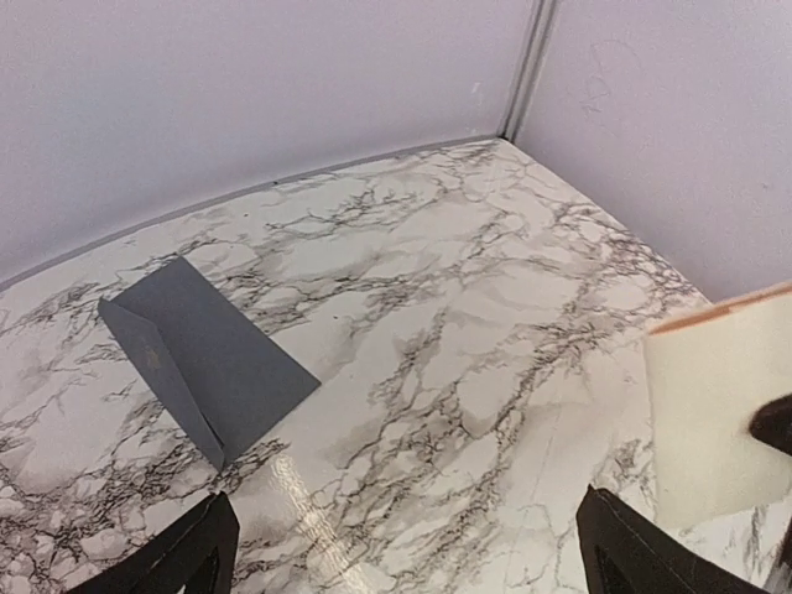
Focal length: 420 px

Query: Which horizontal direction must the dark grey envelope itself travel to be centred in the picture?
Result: Right
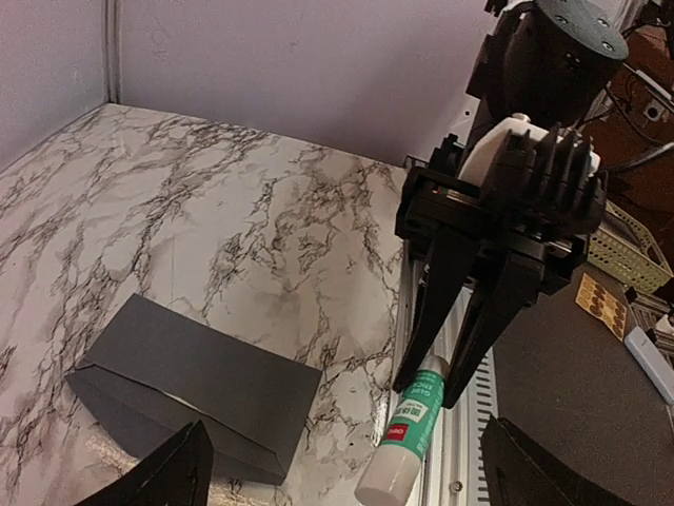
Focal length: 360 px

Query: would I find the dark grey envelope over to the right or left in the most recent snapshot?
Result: Left
